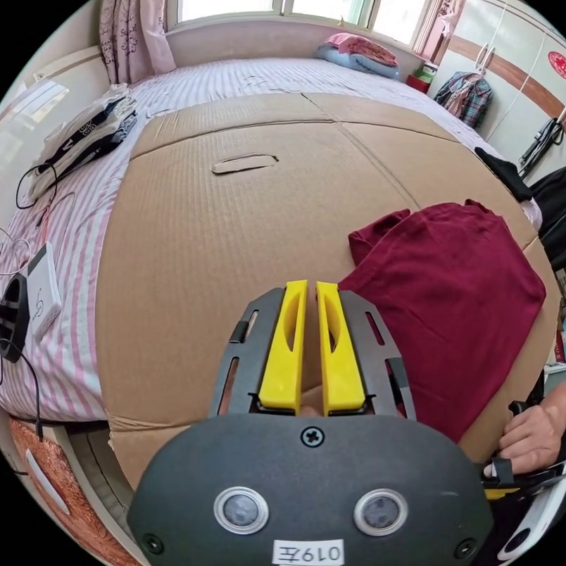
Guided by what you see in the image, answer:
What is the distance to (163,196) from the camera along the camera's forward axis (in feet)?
1.237

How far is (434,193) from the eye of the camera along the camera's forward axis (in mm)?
414

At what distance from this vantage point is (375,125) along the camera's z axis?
0.569 m

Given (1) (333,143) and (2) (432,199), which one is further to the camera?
(1) (333,143)

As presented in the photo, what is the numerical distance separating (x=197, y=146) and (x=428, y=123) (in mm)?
1240

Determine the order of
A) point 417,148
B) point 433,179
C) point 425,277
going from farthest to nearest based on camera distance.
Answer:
point 417,148, point 433,179, point 425,277

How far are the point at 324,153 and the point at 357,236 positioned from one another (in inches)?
11.64

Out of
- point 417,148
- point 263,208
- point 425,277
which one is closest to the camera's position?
point 425,277

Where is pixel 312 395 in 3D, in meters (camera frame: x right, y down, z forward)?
(0.036, 0.146, 0.232)

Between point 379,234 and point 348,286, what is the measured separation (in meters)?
0.129

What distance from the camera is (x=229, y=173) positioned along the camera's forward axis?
0.403 meters

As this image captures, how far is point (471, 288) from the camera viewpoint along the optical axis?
271 mm

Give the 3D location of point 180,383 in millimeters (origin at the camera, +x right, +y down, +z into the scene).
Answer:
(-144, 136, 236)

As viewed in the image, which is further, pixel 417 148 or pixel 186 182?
pixel 417 148

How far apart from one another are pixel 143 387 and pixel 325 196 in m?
0.465

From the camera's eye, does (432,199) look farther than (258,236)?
Yes

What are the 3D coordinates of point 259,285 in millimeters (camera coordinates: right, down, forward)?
(-35, 4, 296)

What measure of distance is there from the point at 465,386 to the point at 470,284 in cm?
19.6

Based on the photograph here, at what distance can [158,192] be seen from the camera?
383mm

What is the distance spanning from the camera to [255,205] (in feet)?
1.186

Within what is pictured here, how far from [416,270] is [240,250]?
0.297 metres

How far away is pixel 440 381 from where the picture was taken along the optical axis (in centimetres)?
20.9

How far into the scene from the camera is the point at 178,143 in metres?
0.475
